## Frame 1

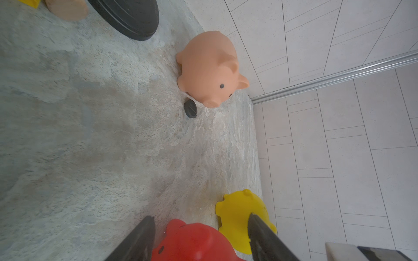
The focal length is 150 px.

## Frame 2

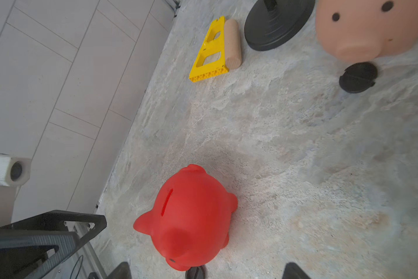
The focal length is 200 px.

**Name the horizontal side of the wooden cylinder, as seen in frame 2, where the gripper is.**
left

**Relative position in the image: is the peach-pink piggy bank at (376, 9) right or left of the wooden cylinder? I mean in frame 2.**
right

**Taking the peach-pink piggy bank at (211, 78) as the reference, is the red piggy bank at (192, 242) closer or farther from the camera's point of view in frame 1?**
closer

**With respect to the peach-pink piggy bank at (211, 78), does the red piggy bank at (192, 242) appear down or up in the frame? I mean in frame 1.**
down

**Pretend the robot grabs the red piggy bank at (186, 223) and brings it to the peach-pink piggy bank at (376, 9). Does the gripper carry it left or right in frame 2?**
right

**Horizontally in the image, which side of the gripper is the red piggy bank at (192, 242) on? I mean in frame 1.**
left

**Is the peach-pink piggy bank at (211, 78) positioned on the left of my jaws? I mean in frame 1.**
No

